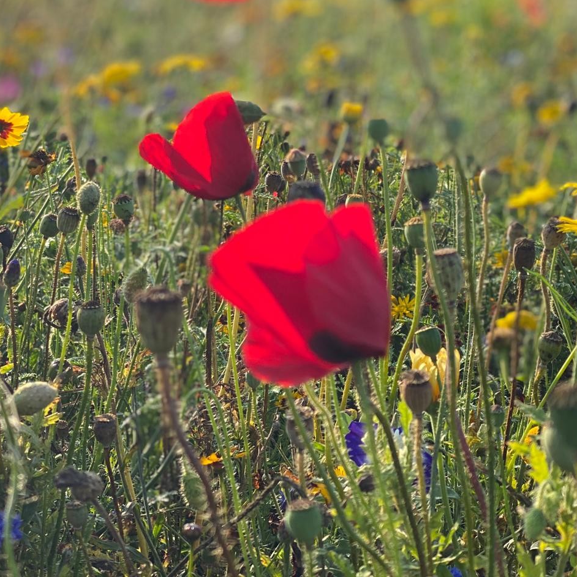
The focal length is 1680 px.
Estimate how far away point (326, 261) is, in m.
0.450
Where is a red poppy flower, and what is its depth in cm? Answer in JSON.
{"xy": [306, 290], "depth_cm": 44.8}
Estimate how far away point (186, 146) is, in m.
0.557
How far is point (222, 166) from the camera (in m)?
0.551
